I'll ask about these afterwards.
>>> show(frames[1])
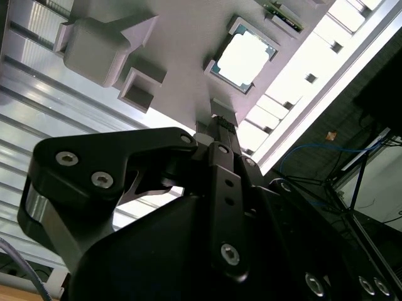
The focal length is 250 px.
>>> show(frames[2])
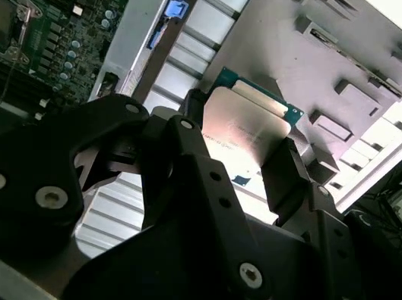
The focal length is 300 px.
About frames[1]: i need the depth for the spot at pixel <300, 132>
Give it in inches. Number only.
12.6
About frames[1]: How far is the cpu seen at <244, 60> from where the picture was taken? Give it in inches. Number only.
10.1
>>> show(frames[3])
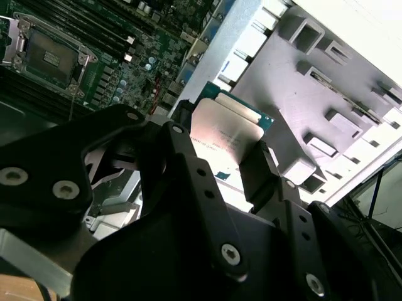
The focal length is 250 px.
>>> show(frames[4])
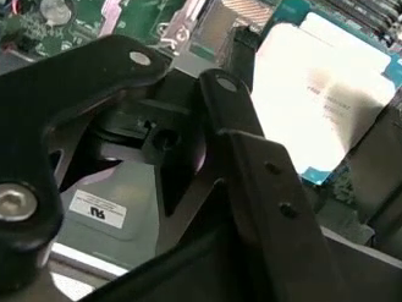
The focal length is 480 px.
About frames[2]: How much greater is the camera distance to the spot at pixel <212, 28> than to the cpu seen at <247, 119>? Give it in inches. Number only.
7.1
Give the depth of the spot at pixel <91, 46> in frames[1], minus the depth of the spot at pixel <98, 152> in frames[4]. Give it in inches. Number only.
0.9
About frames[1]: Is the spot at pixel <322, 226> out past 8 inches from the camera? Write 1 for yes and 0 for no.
0
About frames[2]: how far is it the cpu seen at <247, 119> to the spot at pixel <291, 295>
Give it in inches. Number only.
3.6
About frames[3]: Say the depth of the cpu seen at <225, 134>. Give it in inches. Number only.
5.8
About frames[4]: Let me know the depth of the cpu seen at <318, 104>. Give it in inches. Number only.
5.6
